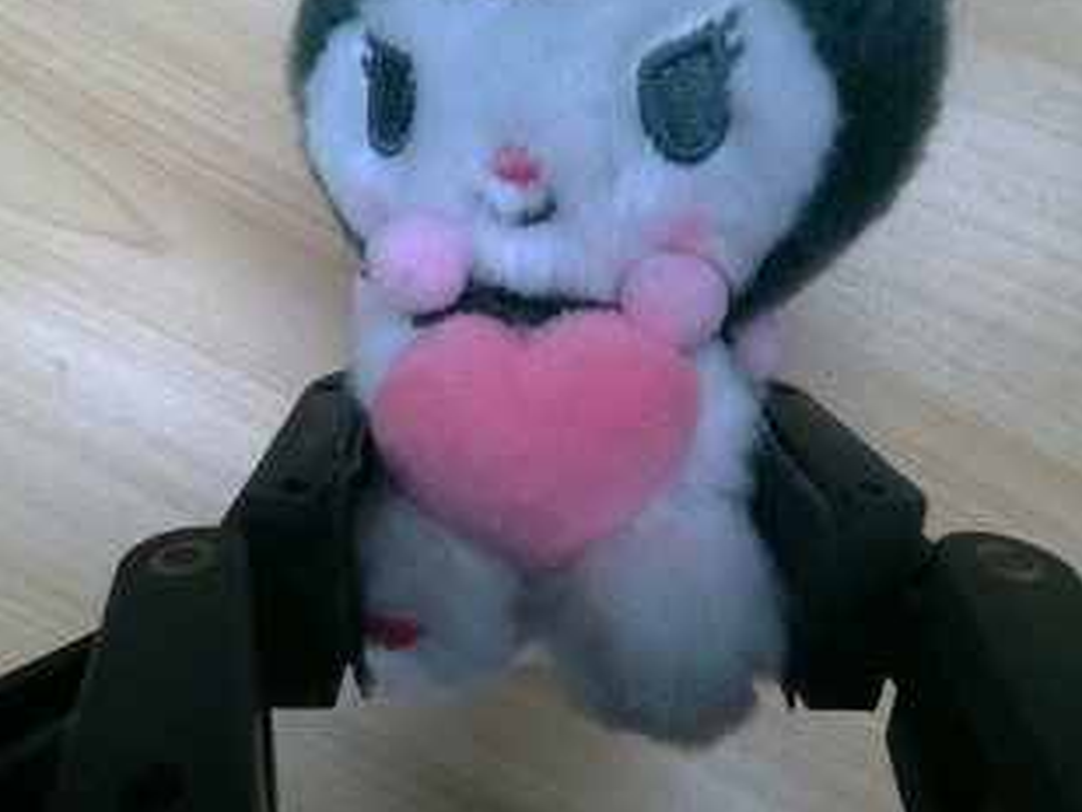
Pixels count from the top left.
I need the width of the big pink heart. 26 millimetres.
Give me the range from the camera to the big pink heart. 65 millimetres.
